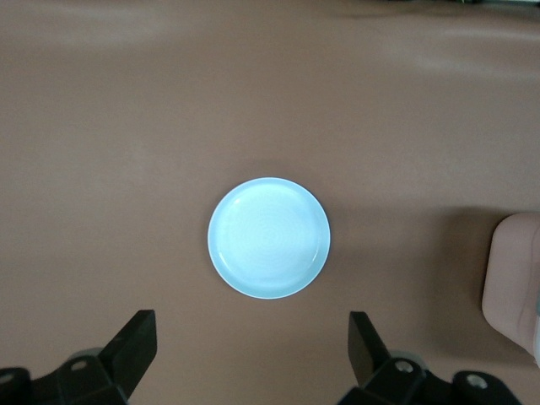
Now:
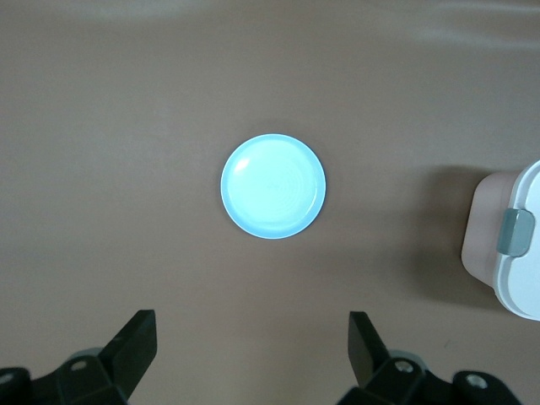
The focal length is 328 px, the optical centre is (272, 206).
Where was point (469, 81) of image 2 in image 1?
[481, 113]
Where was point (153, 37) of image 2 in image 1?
[124, 67]
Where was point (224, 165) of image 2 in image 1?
[211, 214]
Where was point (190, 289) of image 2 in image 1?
[174, 360]
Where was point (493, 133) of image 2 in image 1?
[508, 169]
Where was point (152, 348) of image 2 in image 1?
on the gripper
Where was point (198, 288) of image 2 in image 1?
[184, 359]
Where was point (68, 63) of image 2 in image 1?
[20, 98]
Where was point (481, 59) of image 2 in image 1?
[492, 89]
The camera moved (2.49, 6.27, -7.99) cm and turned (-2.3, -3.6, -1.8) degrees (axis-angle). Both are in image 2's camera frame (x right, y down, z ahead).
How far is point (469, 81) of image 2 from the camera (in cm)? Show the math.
In image 1: (481, 113)
Lens distortion: small
Without the rotation = (481, 113) rotated by (2.3, 3.6, 1.8) degrees = (517, 101)
Parallax in x = 517 - 469 = 48 px
Pixels from centre = 517 - 272 = 245 px
Depth = (focal length * move right - pixels from centre * move ahead) / parallax = (328 * 2.49 - 245 * (-7.99)) / 48 = (816.72 - (-1957.55)) / 48 = 2774.27 / 48 = 57.8 cm
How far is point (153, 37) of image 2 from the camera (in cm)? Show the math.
In image 1: (124, 67)
Lens distortion: small
Without the rotation = (124, 67) rotated by (2.3, 3.6, 1.8) degrees = (150, 51)
Parallax in y = 51 - 37 = 14 px
Pixels from centre = 51 - 206 = -155 px
Depth = (focal length * move down - pixels from centre * move ahead) / parallax = (328 * 6.27 - (-155) * (-7.99)) / 14 = (2056.56 - 1238.45) / 14 = 818.11 / 14 = 58.4 cm
